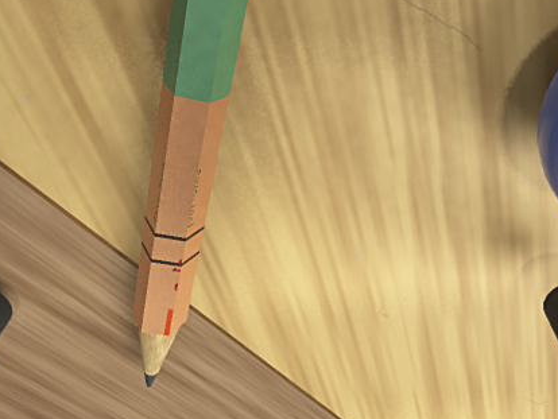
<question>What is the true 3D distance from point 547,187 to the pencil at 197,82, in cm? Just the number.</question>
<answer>7.3</answer>
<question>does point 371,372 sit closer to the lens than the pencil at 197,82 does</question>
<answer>No</answer>
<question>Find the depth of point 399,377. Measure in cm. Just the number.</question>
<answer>13.9</answer>
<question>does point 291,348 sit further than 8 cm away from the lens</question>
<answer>Yes</answer>
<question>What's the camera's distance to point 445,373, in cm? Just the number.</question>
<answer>13.8</answer>
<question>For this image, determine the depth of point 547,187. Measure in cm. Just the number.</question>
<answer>10.7</answer>
